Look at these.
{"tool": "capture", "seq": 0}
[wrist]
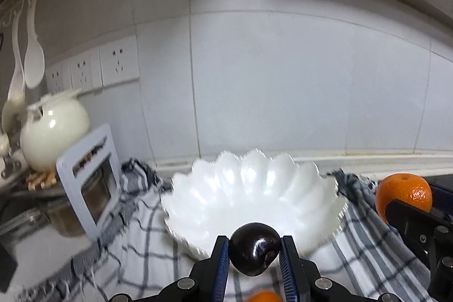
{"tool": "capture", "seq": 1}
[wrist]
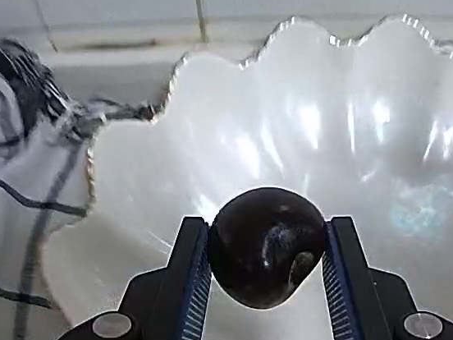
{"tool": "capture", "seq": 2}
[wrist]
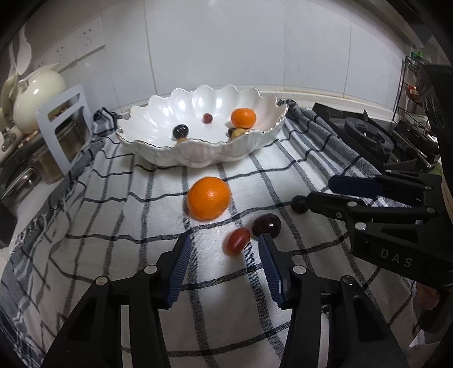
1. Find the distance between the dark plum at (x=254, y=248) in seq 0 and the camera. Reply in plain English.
Its depth is about 10.9 cm.
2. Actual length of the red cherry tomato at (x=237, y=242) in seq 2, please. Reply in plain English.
That's around 3.0 cm.
